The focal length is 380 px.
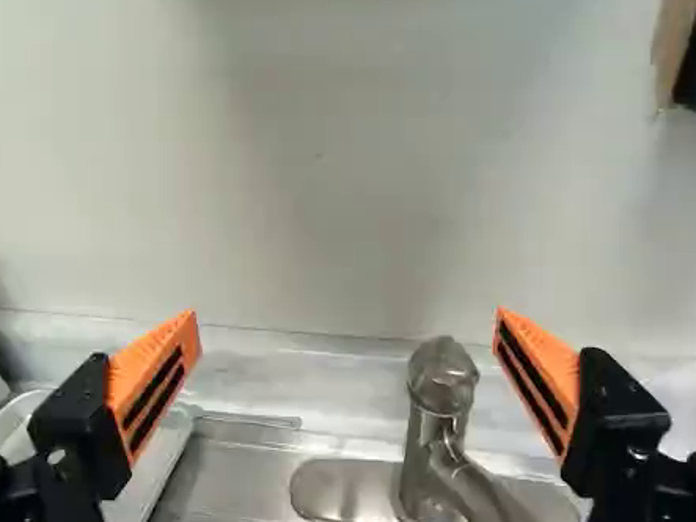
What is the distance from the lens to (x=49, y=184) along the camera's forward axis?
34.9cm

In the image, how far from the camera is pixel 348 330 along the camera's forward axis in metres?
0.412

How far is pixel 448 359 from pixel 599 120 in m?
0.199

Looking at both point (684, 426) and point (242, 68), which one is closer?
point (242, 68)

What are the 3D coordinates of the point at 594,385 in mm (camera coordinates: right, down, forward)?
(77, 39, 121)

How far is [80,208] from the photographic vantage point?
361 millimetres

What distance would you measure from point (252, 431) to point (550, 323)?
336 millimetres

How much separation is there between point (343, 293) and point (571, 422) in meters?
0.270

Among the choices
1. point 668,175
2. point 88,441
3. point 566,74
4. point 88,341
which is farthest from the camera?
point 88,341

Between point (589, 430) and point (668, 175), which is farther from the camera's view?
point (668, 175)

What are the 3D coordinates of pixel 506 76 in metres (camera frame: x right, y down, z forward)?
(0.110, -0.128, 0.252)

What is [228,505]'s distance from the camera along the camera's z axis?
1.238 ft

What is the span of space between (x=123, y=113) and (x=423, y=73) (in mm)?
243

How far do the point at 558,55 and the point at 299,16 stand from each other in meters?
0.176

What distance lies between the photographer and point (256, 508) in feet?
1.228

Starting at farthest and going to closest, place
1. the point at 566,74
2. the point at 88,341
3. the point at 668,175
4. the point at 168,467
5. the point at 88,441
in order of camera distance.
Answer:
the point at 88,341
the point at 168,467
the point at 668,175
the point at 566,74
the point at 88,441

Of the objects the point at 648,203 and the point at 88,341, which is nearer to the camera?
the point at 648,203

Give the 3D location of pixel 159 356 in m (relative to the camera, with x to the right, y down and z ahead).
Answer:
(-0.073, 0.036, 0.146)

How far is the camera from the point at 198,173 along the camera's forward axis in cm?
32.4

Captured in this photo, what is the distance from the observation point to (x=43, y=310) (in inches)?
17.94

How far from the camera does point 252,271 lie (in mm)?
381

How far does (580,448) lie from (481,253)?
0.230m

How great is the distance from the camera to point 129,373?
0.133 meters
